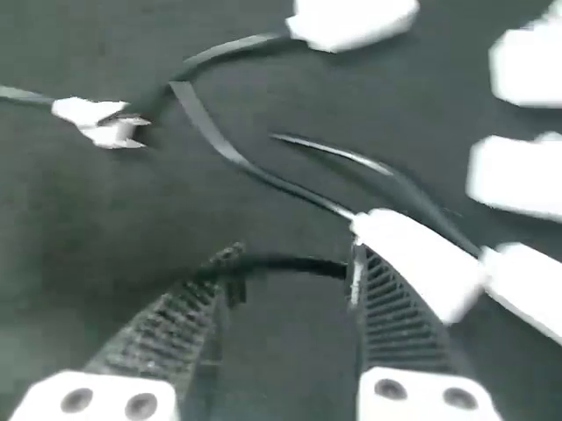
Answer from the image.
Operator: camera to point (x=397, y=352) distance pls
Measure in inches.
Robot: 3.5 inches or so.
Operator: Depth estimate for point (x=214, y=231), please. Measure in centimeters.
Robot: It's 21.2 centimeters away.
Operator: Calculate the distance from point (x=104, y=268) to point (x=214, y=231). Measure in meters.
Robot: Straight line: 0.061 meters.
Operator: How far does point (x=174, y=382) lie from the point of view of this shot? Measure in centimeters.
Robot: The camera is 8.0 centimeters from point (x=174, y=382).
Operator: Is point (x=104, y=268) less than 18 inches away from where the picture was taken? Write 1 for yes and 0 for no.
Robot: 1
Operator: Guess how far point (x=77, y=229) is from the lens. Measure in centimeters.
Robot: Close to 21.6 centimeters.
